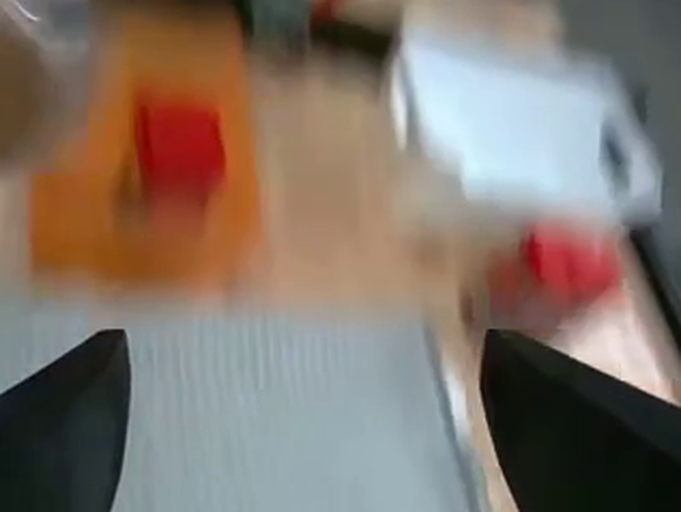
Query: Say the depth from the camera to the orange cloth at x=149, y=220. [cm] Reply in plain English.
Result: The z-distance from the camera to the orange cloth at x=149, y=220 is 35.5 cm.
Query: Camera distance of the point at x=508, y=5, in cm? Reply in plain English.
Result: Relative to the camera, the point at x=508, y=5 sits at a depth of 80.7 cm.
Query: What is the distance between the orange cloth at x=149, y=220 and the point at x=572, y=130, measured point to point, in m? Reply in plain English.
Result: Between the orange cloth at x=149, y=220 and the point at x=572, y=130, the distance is 0.401 m.
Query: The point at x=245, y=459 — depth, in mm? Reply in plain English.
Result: The depth of the point at x=245, y=459 is 366 mm.
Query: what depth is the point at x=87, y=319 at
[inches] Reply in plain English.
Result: The range from the camera to the point at x=87, y=319 is 14.5 in.
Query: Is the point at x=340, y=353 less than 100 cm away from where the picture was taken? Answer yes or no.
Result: Yes.
